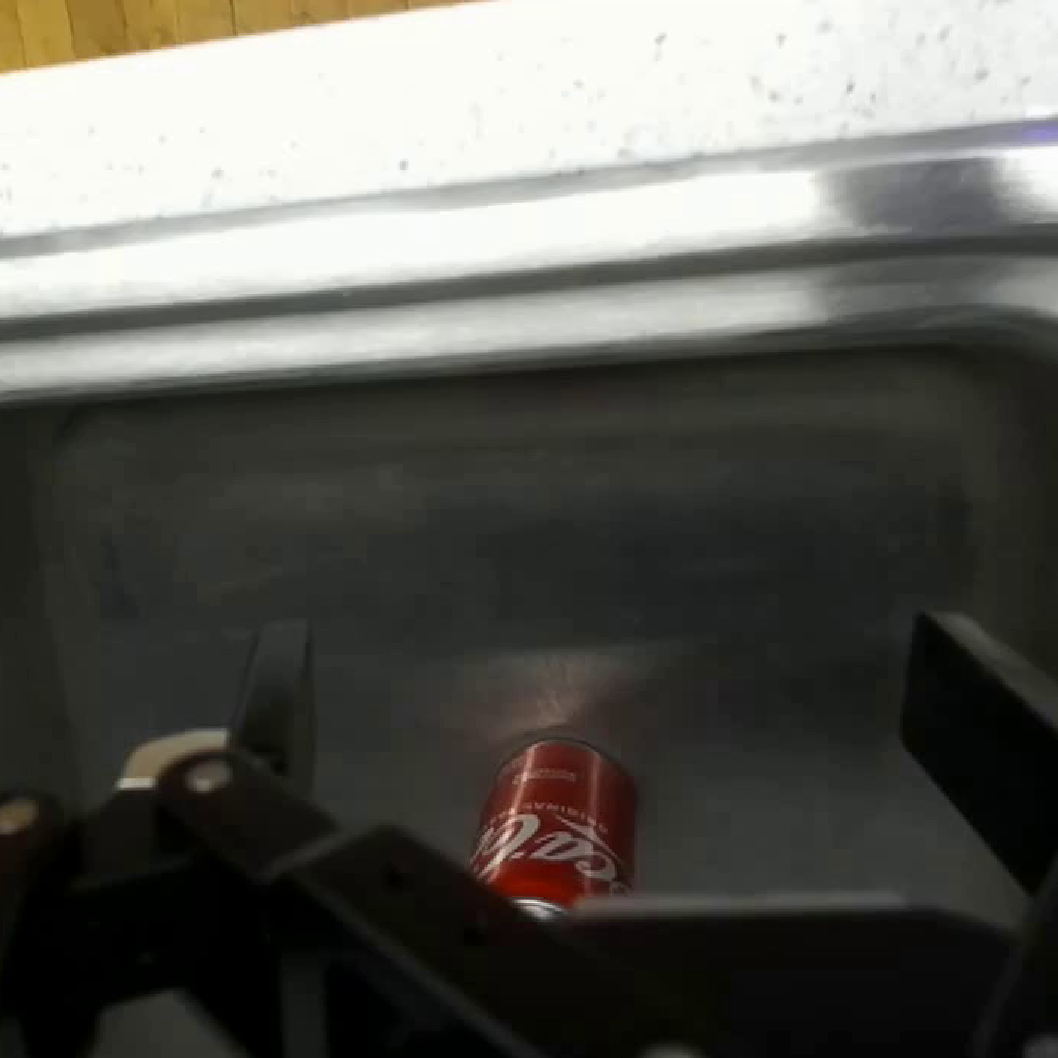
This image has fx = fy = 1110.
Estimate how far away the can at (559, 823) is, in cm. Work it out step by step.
True span ≈ 5.2 cm
Edges: (487, 803), (633, 845)
Apparent span = √((633 − 487)² + (845 − 803)²) = 152 px
Distance from the camera = focal length × true span / apparent span = 1110 × 5.2 / 152 = 38.0 cm
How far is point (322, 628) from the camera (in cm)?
43.2
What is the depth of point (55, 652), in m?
0.432
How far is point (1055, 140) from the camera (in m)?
0.225
